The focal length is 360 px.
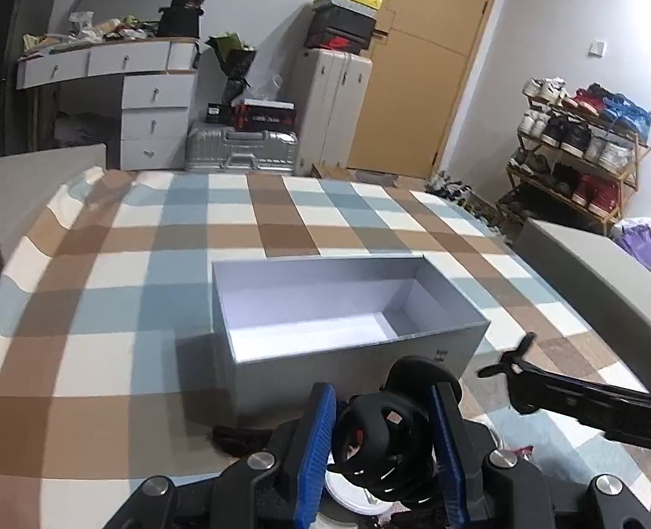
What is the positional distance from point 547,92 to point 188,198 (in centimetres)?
169.1

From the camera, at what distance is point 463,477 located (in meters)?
0.07

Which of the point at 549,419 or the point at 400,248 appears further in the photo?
the point at 400,248

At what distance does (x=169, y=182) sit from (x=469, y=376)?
1.656 feet

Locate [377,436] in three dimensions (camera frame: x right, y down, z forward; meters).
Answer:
(0.015, 0.053, 0.100)

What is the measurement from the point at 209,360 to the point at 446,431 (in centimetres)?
20.2

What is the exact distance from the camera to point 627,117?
0.99 metres

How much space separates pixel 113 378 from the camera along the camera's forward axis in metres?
0.21

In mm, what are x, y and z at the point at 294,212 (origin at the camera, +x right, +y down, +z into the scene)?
(-44, -72, 497)

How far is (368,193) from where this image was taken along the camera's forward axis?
24.97 inches

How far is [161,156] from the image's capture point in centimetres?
154.5

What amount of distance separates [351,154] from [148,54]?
58.49 inches

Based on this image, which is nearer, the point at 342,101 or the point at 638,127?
the point at 638,127

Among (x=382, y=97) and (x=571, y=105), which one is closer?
(x=571, y=105)

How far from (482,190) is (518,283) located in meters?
1.99

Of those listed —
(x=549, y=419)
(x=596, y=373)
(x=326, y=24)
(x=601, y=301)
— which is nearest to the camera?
(x=549, y=419)

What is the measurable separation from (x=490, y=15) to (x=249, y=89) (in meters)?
1.77

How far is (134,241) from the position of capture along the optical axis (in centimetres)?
36.6

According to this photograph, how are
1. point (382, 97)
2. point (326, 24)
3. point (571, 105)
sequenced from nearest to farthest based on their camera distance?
point (571, 105), point (326, 24), point (382, 97)

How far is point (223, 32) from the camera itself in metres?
1.66

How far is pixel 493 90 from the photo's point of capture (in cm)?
205.6

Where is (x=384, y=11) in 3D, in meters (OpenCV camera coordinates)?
(0.289, -1.606, 1.817)

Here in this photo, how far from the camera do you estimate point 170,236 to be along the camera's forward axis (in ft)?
1.28
